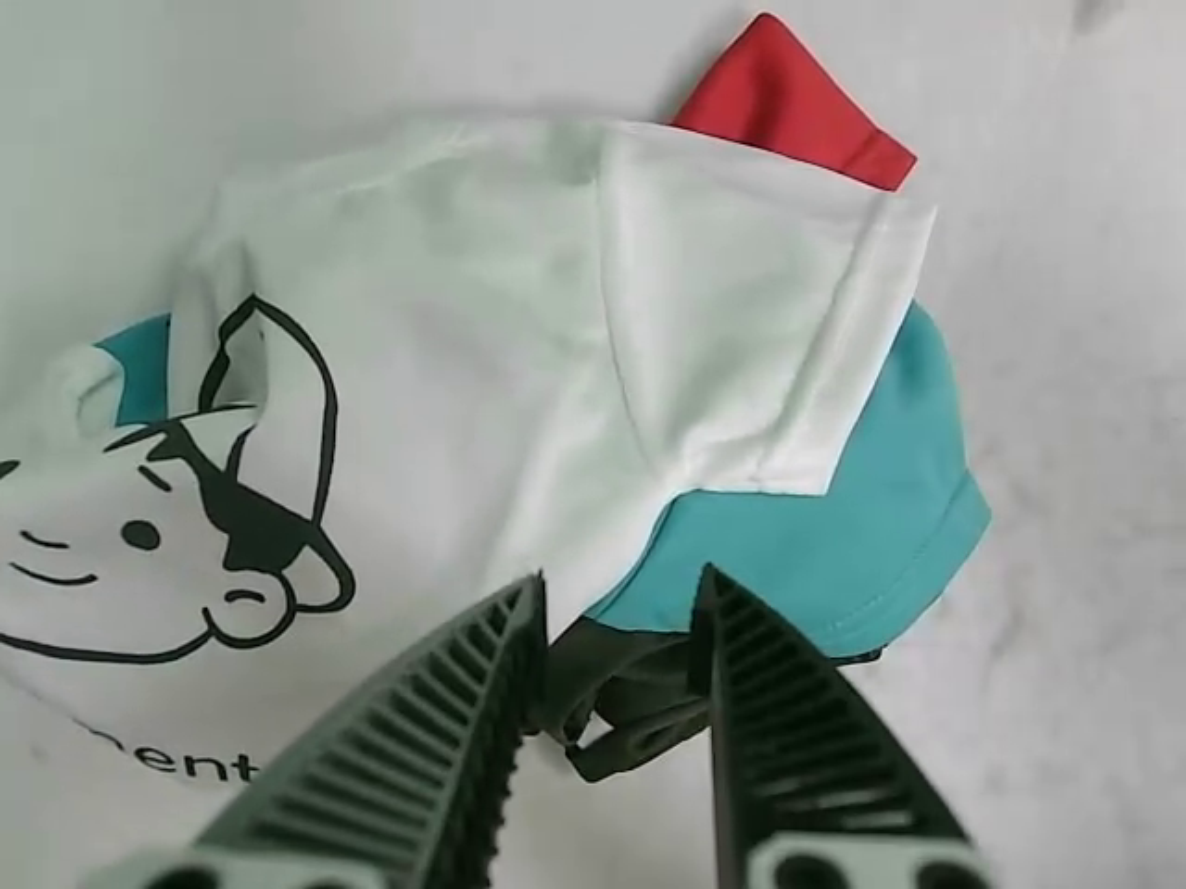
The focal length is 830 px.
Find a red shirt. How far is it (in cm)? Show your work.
Position in the image: (790, 91)
Opposite edges: (711, 63), (900, 188)
Span in pixels = sqrt((900 - 711)^2 + (188 - 63)^2) = 227 px
True span ≈ 7.2 cm
Distance from the camera = focal length * true span / span in pixels = 830 * 7.2 / 227 = 26.3 cm
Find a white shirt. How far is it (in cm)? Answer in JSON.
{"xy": [464, 336], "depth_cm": 21.1}
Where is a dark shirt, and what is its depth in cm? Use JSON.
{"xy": [621, 713], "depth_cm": 25.8}
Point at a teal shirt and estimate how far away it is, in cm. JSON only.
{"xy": [834, 538], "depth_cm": 21.3}
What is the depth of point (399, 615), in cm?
20.5
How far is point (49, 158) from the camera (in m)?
0.323
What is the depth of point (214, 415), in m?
0.199
